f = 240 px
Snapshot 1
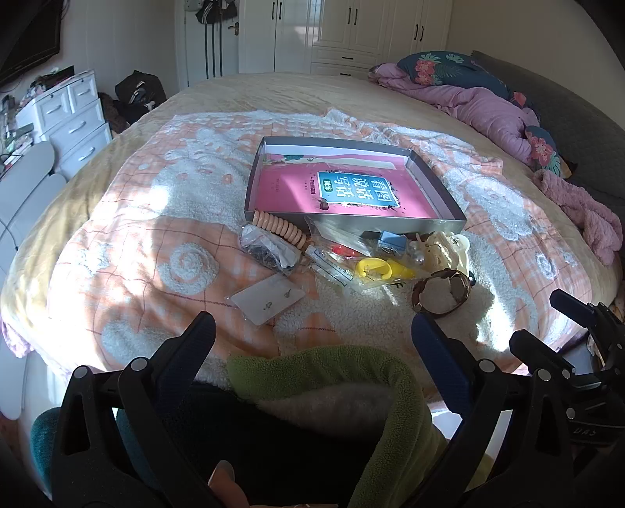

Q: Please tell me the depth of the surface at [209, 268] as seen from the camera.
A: From the look of it, the surface at [209, 268] is 9.2 in from the camera.
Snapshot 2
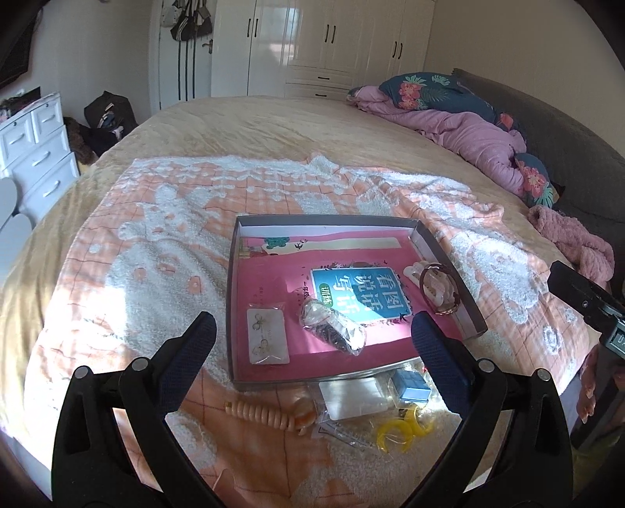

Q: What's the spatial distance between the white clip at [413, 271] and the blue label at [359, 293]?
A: A straight line from the white clip at [413, 271] to the blue label at [359, 293] would be 3.6 in long.
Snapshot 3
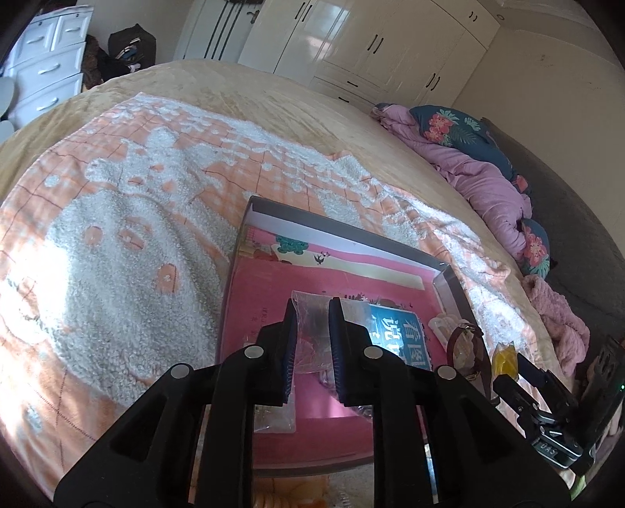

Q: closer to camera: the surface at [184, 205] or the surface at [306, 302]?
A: Out of the surface at [184, 205] and the surface at [306, 302], closest to the camera is the surface at [306, 302].
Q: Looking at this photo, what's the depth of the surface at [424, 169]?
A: Seen from the camera, the surface at [424, 169] lies at a depth of 37.8 in.
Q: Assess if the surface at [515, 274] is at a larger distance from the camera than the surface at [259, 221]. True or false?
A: true
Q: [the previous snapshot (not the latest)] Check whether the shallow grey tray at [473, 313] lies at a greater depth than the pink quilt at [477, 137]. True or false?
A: false
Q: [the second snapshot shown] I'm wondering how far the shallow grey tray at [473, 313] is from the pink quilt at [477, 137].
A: A string stretched from the pink quilt at [477, 137] to the shallow grey tray at [473, 313] would measure 40.3 in.
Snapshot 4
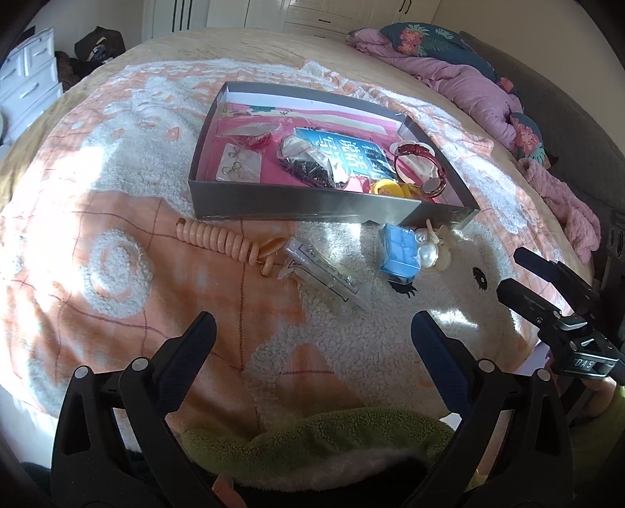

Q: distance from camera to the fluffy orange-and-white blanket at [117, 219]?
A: The camera is separated from the fluffy orange-and-white blanket at [117, 219] by 5.6 in.
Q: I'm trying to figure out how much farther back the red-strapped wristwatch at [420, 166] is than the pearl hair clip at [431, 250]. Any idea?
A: The front-to-back separation from the pearl hair clip at [431, 250] back to the red-strapped wristwatch at [420, 166] is 3.3 in.
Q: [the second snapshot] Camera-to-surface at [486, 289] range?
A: The camera sees the surface at [486, 289] at a depth of 12.7 in.
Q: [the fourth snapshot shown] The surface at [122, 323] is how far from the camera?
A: The camera is separated from the surface at [122, 323] by 4.4 in.
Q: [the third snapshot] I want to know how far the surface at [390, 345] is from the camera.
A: Relative to the camera, the surface at [390, 345] sits at a depth of 8.6 in.
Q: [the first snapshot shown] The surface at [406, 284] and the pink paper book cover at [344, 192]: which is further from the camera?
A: Of the surface at [406, 284] and the pink paper book cover at [344, 192], the camera is farther from the pink paper book cover at [344, 192].
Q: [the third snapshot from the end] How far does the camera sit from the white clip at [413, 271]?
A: The picture puts the white clip at [413, 271] at a depth of 12.5 in.
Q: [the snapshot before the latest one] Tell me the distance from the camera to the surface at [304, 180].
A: From the lens, the surface at [304, 180] is about 14.5 in away.
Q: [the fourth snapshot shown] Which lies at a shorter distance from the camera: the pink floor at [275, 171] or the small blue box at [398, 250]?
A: Checking the pink floor at [275, 171] against the small blue box at [398, 250], the one with less depth is the small blue box.
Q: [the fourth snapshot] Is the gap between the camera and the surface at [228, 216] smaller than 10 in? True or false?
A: true
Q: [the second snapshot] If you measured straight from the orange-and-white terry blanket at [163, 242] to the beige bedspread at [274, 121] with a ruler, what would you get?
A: Taking depth into account, the orange-and-white terry blanket at [163, 242] and the beige bedspread at [274, 121] are 30.1 in apart.
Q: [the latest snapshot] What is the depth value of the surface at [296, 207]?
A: Looking through the camera, the surface at [296, 207] is about 7.3 in away.
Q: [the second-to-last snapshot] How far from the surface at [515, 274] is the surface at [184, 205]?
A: The distance from the surface at [184, 205] to the surface at [515, 274] is 39.6 in.
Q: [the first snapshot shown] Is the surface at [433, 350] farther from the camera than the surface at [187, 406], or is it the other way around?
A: Given the surface at [433, 350] and the surface at [187, 406], the farther one from the lens is the surface at [187, 406].
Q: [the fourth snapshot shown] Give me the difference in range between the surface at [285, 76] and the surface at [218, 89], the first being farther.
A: The distance from the camera to the surface at [285, 76] exceeds that to the surface at [218, 89] by 4.0 in.
